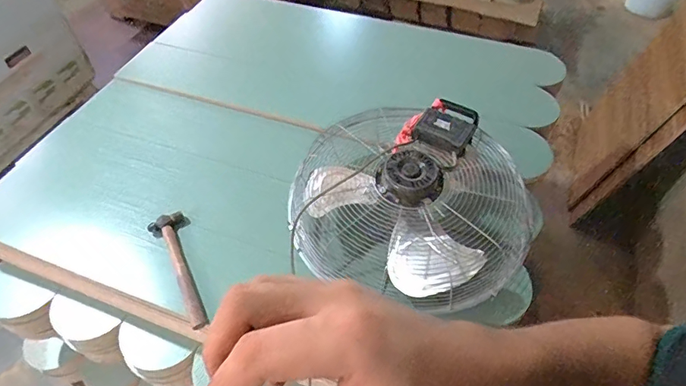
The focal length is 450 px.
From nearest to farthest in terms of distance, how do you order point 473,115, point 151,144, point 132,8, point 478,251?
point 478,251
point 473,115
point 151,144
point 132,8

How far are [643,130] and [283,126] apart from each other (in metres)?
1.364

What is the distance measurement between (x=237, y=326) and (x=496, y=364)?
5.80 inches

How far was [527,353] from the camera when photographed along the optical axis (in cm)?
27.5

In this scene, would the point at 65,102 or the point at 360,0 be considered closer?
the point at 65,102

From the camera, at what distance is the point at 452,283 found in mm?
805

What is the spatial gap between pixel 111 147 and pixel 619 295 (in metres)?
1.612

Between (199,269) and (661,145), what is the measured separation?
1.426 m

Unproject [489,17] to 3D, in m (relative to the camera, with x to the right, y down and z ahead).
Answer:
(0.749, -0.896, 2.309)

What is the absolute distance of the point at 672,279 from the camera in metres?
1.359

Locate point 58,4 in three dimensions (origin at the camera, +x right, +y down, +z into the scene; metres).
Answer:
(-1.118, -0.742, 1.763)

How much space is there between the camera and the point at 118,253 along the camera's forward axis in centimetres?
111.6

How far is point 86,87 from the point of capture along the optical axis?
1.940m

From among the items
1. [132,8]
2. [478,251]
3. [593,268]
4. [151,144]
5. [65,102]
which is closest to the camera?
[478,251]

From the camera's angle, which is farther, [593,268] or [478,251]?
[593,268]

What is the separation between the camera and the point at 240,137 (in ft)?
3.935

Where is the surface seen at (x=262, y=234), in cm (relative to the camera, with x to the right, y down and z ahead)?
(-18.1, 9.2, 100.4)

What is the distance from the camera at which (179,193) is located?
1.071m

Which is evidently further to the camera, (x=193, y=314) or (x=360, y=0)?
(x=360, y=0)

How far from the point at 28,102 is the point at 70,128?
73.5 centimetres

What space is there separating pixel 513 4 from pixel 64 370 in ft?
7.759

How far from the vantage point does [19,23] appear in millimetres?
1690

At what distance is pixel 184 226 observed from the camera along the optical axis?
985 mm
